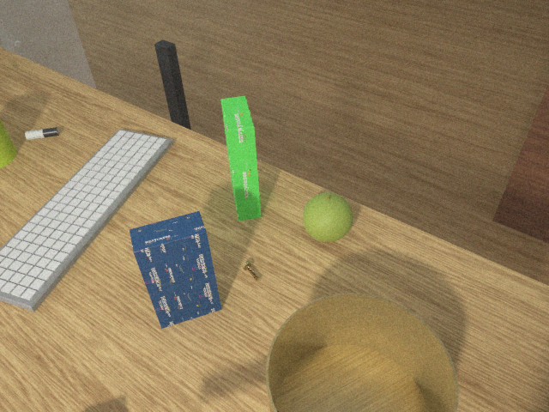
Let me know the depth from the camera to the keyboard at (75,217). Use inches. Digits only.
32.4
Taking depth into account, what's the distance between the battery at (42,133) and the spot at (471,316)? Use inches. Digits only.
35.5
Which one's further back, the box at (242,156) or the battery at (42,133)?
battery
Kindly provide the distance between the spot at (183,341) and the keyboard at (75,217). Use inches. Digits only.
12.6
